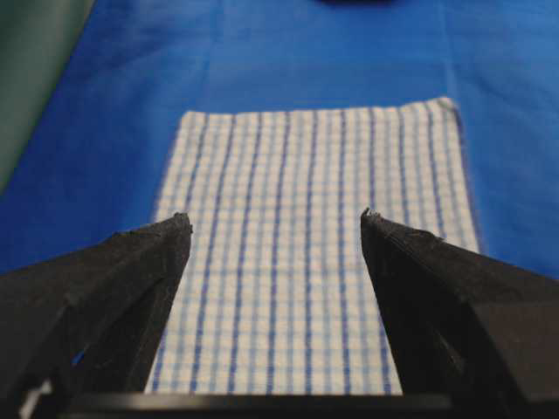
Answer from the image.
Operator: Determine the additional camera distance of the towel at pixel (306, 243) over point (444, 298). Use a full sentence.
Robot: The depth gap between point (444, 298) and the farther towel at pixel (306, 243) is 358 mm.
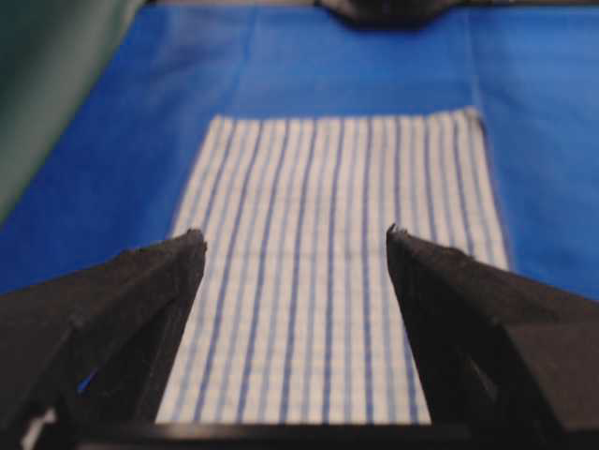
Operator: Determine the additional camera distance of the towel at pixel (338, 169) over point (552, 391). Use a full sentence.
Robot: The depth gap between point (552, 391) and the farther towel at pixel (338, 169) is 465 mm.
